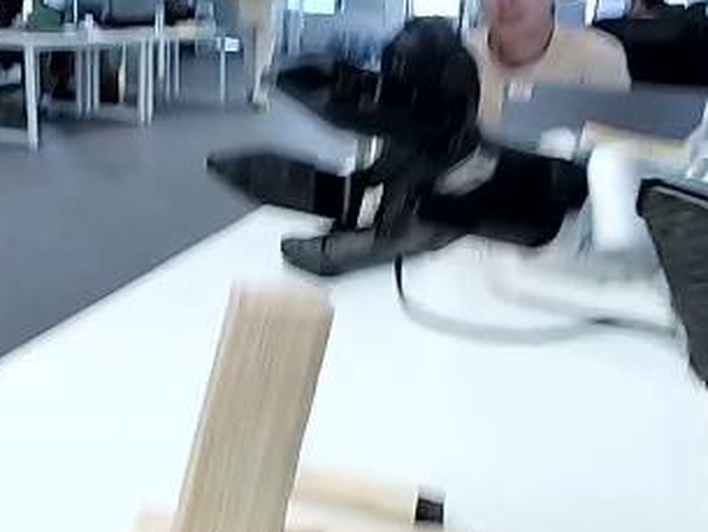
What is the distance between the camera and the point at [706, 321]?
[A] 14 mm [B] 25 mm [C] 45 mm [D] 82 mm
Answer: [D]
What's the distance to the point at [377, 198] from the camera position?
[A] 158 mm [B] 345 mm
Answer: [B]
I need the actual distance from the point at [446, 98] to the point at [706, 321], not the on-screen one.
[A] 264 mm [B] 399 mm [C] 915 mm [D] 604 mm
Answer: [A]
Distance of the point at [493, 15] from the lens?
[A] 302 mm [B] 618 mm [C] 1264 mm [D] 2586 mm
Answer: [C]
Guess how far the point at [446, 98] is from the lens.
[A] 331 mm [B] 234 mm [C] 166 mm
Answer: [A]
Need depth of the point at [665, 214] from the camera.
[A] 261 mm [B] 445 mm [C] 89 mm [D] 153 mm
Answer: [C]
